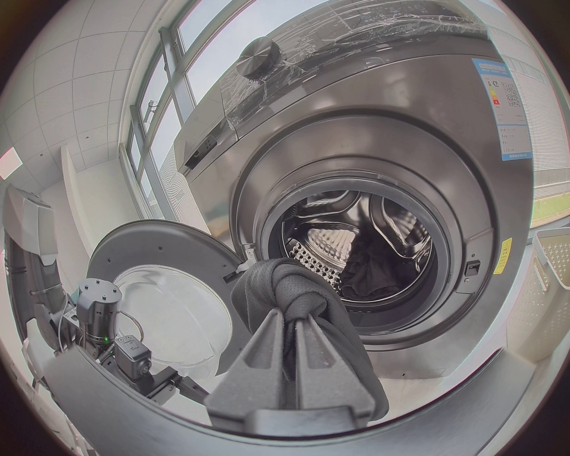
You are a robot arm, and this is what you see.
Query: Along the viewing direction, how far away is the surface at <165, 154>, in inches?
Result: 62.6
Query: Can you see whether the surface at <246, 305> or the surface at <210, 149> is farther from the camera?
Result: surface at <210, 149>
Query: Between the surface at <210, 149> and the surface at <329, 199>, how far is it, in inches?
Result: 14.7
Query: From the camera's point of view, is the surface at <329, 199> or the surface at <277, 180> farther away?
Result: surface at <329, 199>
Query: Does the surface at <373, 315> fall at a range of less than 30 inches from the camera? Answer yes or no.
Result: Yes.
